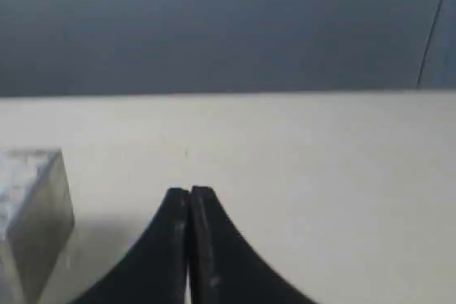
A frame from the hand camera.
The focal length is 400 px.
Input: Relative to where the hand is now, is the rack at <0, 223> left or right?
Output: Should be left.
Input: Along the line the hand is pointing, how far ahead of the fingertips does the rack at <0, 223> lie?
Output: About 6.1 in along the axis.
